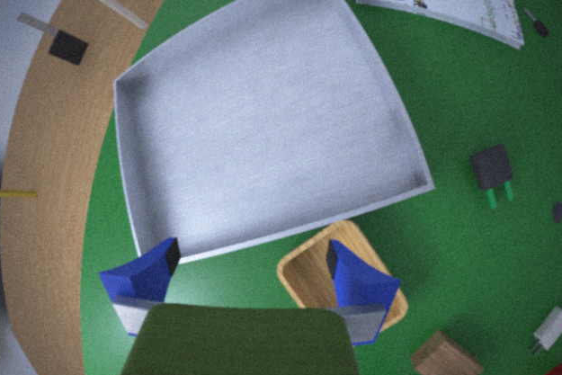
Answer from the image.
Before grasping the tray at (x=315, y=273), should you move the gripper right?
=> yes
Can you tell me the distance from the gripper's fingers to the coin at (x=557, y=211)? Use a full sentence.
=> Measured at the fingertips, my distance to the coin at (x=557, y=211) is 309 mm.
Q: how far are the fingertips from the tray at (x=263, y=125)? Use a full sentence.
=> The gap from the gripper tips to the tray at (x=263, y=125) is around 133 mm.
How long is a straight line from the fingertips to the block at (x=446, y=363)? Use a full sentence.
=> Measured at the fingertips, my distance to the block at (x=446, y=363) is 214 mm.
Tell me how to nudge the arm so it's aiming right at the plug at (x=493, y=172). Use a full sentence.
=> To aim the arm at the plug at (x=493, y=172), jog it 196 mm to the right and 45 mm up.
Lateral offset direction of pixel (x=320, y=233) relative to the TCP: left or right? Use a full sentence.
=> With respect to the fingers, pixel (x=320, y=233) is located on the right.
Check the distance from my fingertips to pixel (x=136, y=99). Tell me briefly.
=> The distance from the fingertips to pixel (x=136, y=99) is 277 mm.
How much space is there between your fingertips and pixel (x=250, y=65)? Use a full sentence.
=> From the end effector fingertips to pixel (x=250, y=65) it is 194 mm.
